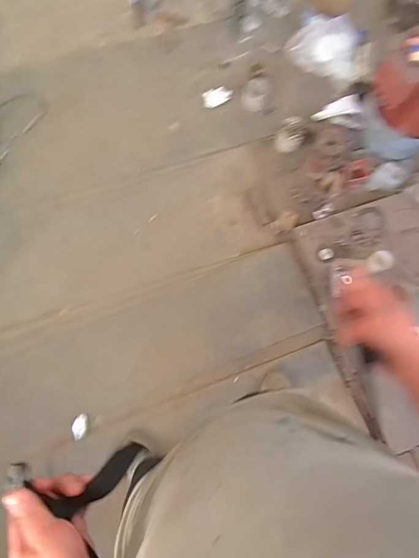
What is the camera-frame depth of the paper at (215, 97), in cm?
176.4
